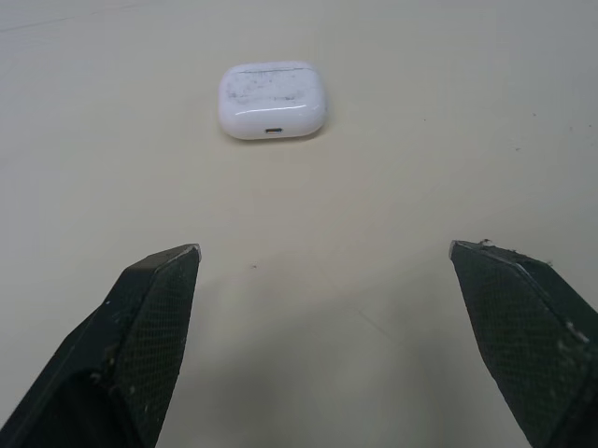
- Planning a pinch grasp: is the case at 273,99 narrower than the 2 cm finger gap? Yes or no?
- No
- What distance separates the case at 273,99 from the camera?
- 16.2 cm from the camera.
